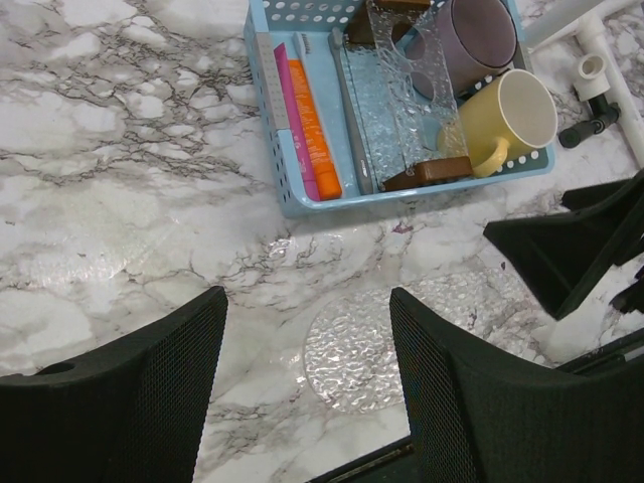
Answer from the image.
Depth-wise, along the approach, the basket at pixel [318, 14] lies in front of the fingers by 0.35 m.
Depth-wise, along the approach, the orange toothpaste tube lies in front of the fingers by 0.20 m.
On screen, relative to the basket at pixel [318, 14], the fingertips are lower.
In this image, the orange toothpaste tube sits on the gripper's right.
